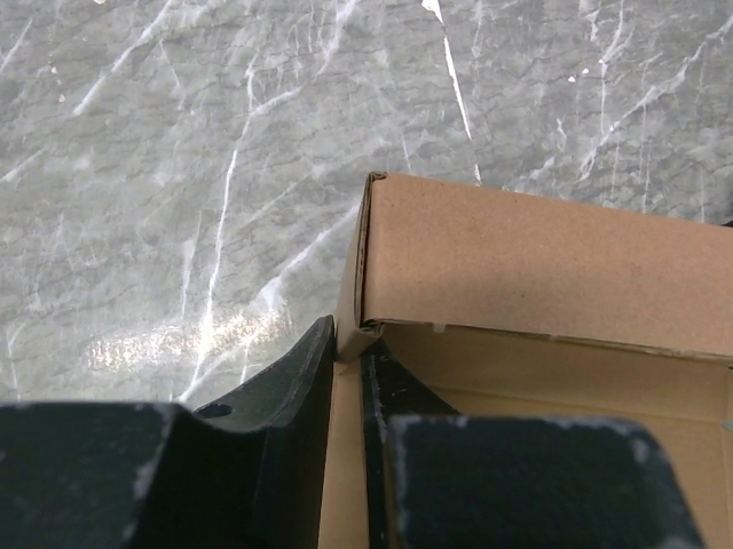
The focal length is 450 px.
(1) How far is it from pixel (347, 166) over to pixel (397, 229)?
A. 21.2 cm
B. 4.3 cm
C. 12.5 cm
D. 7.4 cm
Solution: C
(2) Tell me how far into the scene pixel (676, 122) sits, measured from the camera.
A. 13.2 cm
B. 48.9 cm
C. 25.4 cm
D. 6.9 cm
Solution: C
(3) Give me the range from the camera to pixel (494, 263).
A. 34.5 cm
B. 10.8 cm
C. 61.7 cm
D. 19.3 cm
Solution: B
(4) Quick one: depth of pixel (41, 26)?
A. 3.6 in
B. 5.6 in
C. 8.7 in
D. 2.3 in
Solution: C
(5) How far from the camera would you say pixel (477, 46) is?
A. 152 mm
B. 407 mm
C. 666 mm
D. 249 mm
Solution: D
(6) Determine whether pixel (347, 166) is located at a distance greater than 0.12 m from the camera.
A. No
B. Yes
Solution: B
